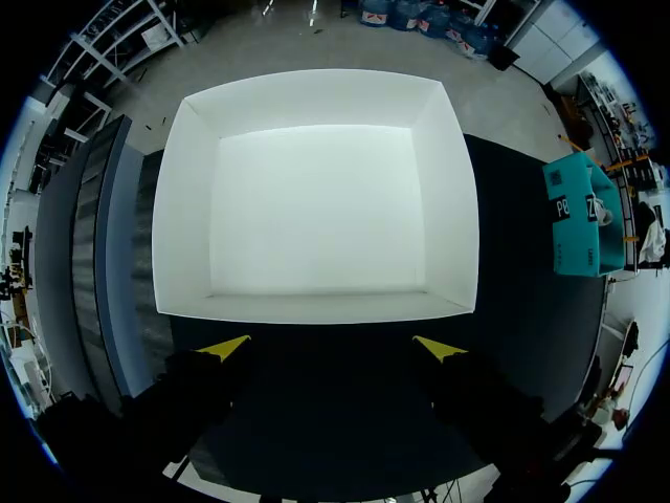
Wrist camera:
Q1. Between point 200,148 and point 207,225, which is nearer the lens?
A1. point 200,148

Q2. Between point 158,278 and point 259,396, which is nearer the lens?
A2. point 158,278

Q3. Tell me how far into the scene point 237,217 sits, measured from the camera. Report lengths in m. Number only.
A3. 0.346

